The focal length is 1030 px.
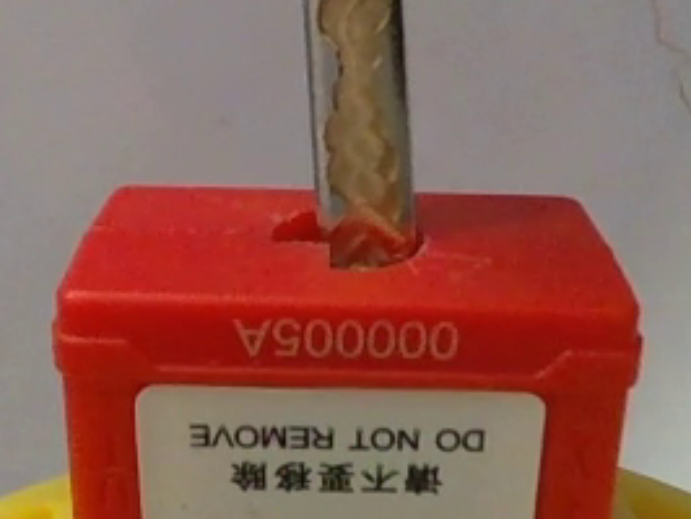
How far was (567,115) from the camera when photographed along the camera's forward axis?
319mm

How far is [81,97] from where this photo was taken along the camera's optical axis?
36.0 cm

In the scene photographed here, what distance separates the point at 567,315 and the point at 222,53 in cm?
31.0

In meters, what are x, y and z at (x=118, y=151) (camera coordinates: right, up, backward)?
(-0.077, 0.037, -0.341)

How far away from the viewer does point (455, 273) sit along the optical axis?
2.76 inches

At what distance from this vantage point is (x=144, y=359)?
67mm

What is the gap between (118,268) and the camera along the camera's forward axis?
6.9 cm

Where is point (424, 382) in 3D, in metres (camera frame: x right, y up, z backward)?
(0.005, -0.008, -0.067)

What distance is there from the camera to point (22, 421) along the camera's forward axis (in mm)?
288

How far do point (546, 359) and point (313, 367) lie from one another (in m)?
0.015

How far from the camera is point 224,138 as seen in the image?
0.337 meters

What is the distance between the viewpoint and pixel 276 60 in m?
0.354

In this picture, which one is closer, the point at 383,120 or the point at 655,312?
the point at 383,120

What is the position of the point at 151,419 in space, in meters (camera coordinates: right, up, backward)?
(-0.013, -0.010, -0.068)

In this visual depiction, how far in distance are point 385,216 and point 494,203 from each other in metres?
0.013

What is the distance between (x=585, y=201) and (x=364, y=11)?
241 millimetres

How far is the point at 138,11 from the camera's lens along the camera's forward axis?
1.251ft

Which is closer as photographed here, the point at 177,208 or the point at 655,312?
the point at 177,208
